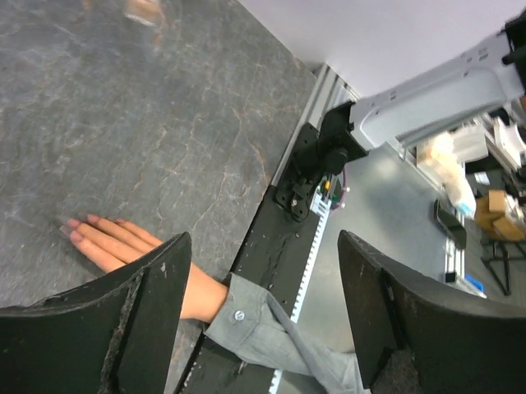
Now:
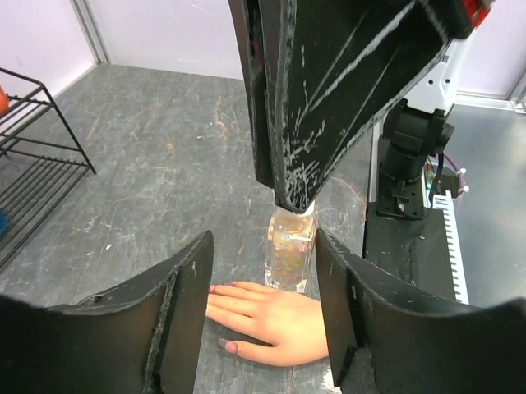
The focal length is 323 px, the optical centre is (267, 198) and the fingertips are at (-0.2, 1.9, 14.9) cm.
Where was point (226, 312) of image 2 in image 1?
[105, 253]
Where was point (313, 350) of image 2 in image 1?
[192, 309]
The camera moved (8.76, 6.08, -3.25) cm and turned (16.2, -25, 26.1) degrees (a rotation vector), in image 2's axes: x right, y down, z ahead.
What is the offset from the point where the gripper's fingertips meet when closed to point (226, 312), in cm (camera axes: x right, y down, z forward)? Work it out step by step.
Match in image 1: (105, 253)
Lens distortion: small
With the camera's turn undone = (105, 253) rotated by (-16.2, 25, -26.1) degrees = (307, 380)
Disparity in x = 307 − 226 = 81 px
Pixels from centre = 307 − 267 = 40 px
Depth = (focal length × move right − pixels from centre × move ahead) / disparity = (323 × 8.76 − 40 × (-3.25)) / 81 = (2829.48 − (-130)) / 81 = 2959.48 / 81 = 36.5 cm
Right of the camera = (x − centre x) × depth / focal length = (226 − 267) × 36.5 / 323 = -4.6 cm
Down from the camera = (y − centre y) × depth / focal length = (312 − 198) × 36.5 / 323 = 12.9 cm
Offset = (right, down, depth) − fingertips = (-4.6, 12.9, 36.5) − (-0.2, 1.9, 14.9) = (-4.4, 11.0, 21.6) cm
Would closing now pinch that exact spot? no
